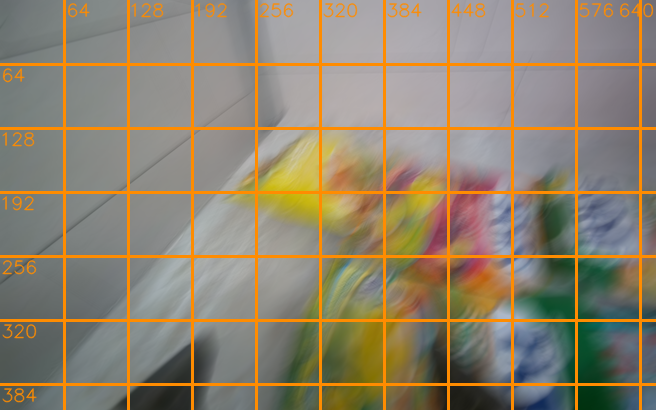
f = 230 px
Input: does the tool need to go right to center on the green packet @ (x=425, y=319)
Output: yep
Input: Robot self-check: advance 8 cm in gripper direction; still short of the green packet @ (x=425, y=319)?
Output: nope
